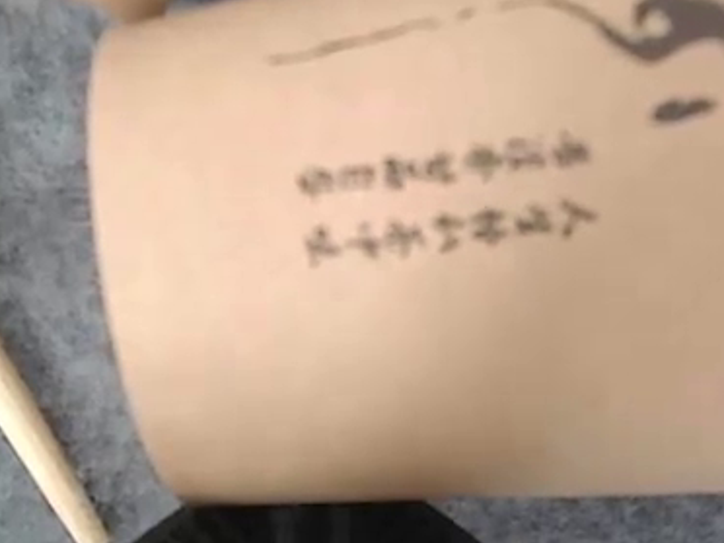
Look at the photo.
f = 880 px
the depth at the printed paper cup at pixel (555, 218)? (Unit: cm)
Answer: 7.4
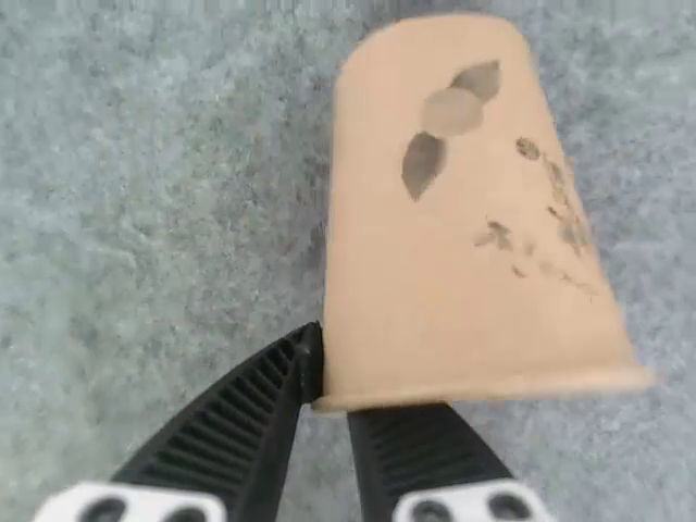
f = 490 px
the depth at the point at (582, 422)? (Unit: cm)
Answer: 16.2
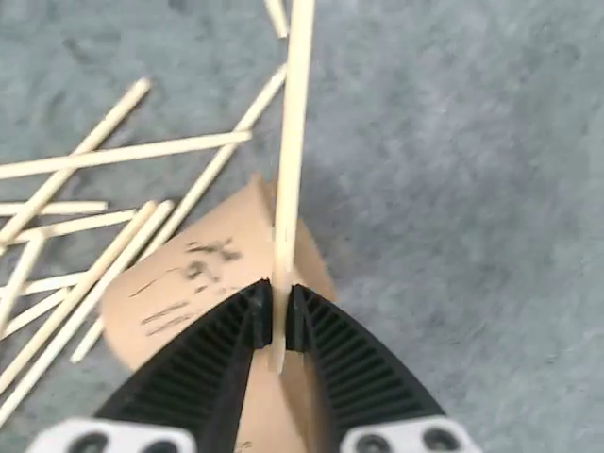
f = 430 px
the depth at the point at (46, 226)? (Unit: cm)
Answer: 20.5
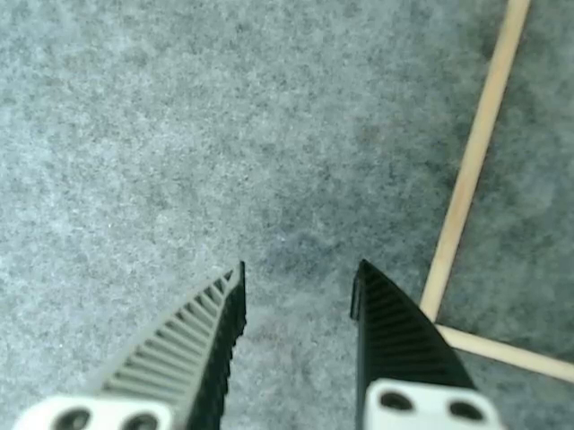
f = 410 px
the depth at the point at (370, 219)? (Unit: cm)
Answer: 11.9
